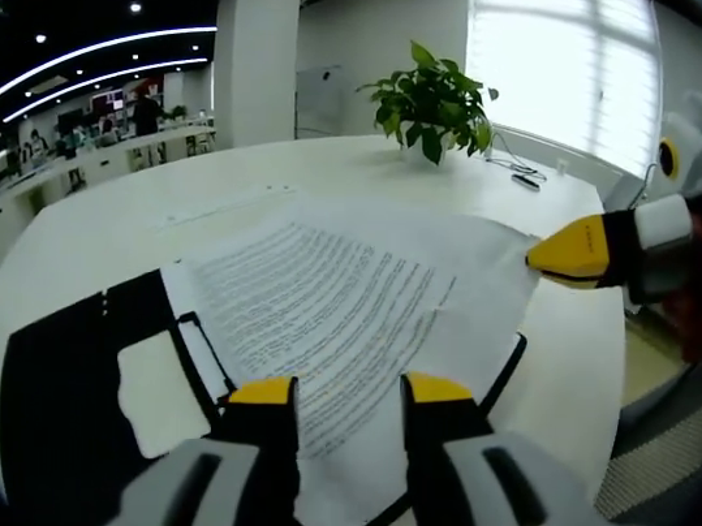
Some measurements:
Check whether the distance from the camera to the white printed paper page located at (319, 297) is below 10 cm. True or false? false
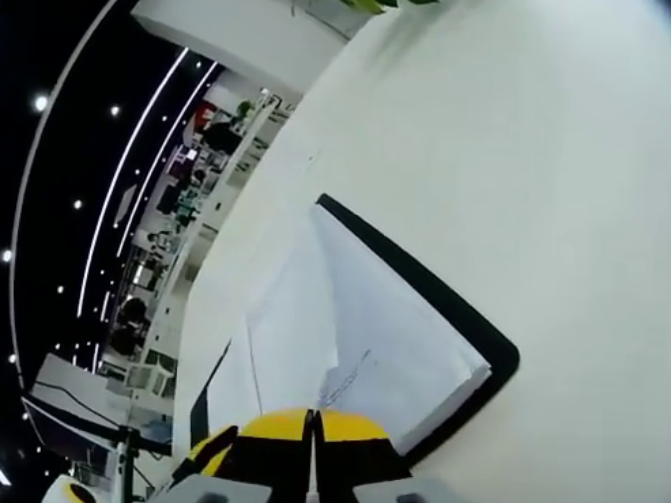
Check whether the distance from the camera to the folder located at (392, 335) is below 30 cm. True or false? true
